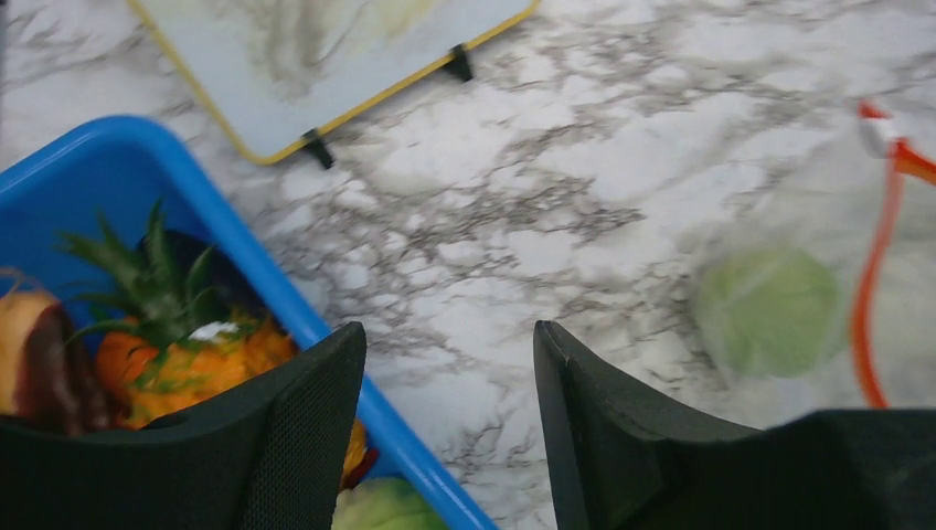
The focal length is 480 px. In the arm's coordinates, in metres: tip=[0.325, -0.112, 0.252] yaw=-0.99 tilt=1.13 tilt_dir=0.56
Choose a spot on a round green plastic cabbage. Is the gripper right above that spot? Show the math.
Round green plastic cabbage: at (765, 303)
Going straight down, the gripper lands at: (448, 371)
Offset right in the picture ≈ 0.219 m
Offset up in the picture ≈ 0.040 m
Picture right, in the arm's axes = (cos(yaw), sin(yaw)) = (cos(-0.99), sin(-0.99)) = (0.549, -0.836)
Picture up, in the arm's axes = (-sin(yaw), cos(yaw)) = (0.836, 0.549)
Move = offset right × picture right + offset up × picture up = 0.219 × (0.549, -0.836) + 0.040 × (0.836, 0.549) = (0.154, -0.161) m
Goal = tip + move = (0.325, -0.112) + (0.154, -0.161) = (0.479, -0.273) m
Length of the move = √(0.154² + (-0.161)²) = 0.223 m
Lined up (within 0.02 m)? 0.223 ≥ 0.02, so no
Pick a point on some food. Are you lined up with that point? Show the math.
Food: at (53, 400)
Going straight down, the gripper lands at: (448, 371)
Offset right in the picture ≈ -0.224 m
Offset up in the picture ≈ -0.022 m
Picture right, in the arm's axes = (cos(yaw), sin(yaw)) = (cos(-0.99), sin(-0.99)) = (0.549, -0.836)
Picture up, in the arm's axes = (-sin(yaw), cos(yaw)) = (0.836, 0.549)
Move = offset right × picture right + offset up × picture up = -0.224 × (0.549, -0.836) + (-0.022) × (0.836, 0.549) = (-0.141, 0.175) m
Goal = tip + move = (0.325, -0.112) + (-0.141, 0.175) = (0.184, 0.063) m
Length of the move = √((-0.141)² + 0.175²) = 0.225 m
Lined up (within 0.02 m)? 0.225 ≥ 0.02, so no
